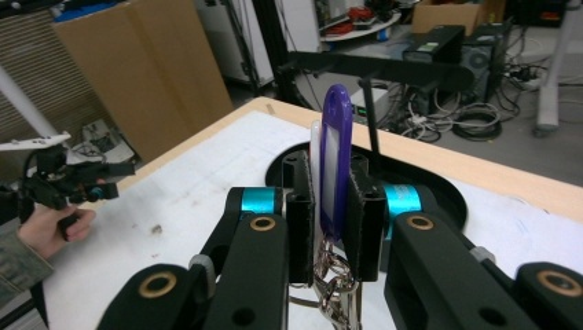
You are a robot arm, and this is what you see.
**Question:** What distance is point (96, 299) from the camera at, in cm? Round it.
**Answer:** about 40 cm

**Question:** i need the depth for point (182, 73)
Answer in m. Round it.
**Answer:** about 1.90 m

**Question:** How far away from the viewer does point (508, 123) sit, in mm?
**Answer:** about 1471 mm

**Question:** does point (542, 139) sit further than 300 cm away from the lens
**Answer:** no

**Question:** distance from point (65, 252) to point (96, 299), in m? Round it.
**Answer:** about 0.15 m

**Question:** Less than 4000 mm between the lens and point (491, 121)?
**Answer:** yes

